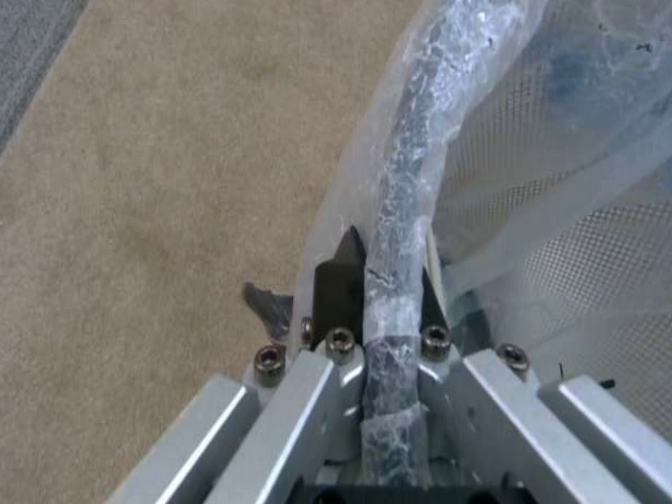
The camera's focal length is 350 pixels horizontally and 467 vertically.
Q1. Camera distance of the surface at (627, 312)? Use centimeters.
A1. 20.0 cm.

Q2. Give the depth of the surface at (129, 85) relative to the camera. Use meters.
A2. 0.519 m.

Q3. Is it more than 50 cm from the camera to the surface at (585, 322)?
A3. No.

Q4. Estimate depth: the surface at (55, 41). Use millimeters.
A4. 538 mm.

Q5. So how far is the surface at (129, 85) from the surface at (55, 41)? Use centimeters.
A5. 14.1 cm.

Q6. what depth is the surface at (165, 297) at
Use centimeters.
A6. 42.3 cm.

